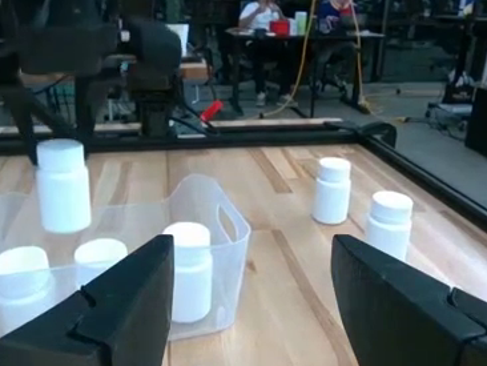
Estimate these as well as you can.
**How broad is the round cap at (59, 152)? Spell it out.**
three centimetres

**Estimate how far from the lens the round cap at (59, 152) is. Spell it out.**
thirty-three centimetres

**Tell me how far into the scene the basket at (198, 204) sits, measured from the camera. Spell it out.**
forty-two centimetres

